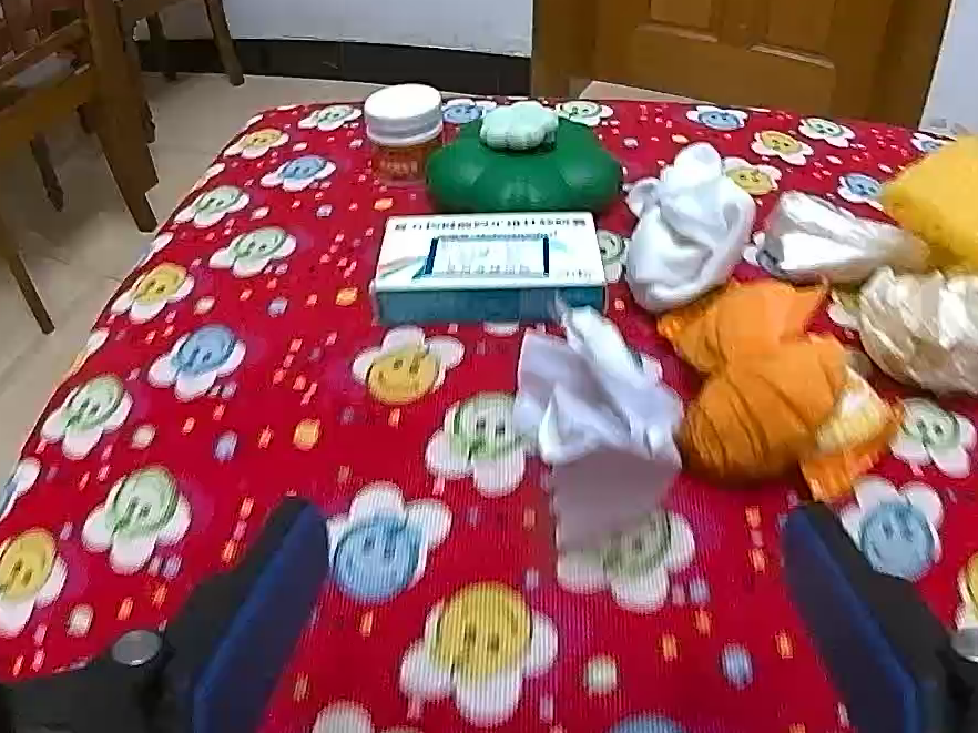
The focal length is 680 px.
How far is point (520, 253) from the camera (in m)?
0.27
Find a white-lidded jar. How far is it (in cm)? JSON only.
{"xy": [404, 130], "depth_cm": 32.5}
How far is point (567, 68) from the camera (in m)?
1.72
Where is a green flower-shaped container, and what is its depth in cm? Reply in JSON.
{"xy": [521, 169], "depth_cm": 31.2}
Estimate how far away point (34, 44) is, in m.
0.85
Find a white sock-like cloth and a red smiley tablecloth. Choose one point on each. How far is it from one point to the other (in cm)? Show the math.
White sock-like cloth: pixel (689, 228), depth ≈ 24.8 cm
Red smiley tablecloth: pixel (479, 655), depth ≈ 16.6 cm
Offset in the image plane ≈ 14.1 cm
Depth offset = 24.8 − 16.6 = 8.2 cm
Straight-line distance = √(offset in the image plane² + depth offset²) = √(14.1² + 8.2²) = 16.3 cm
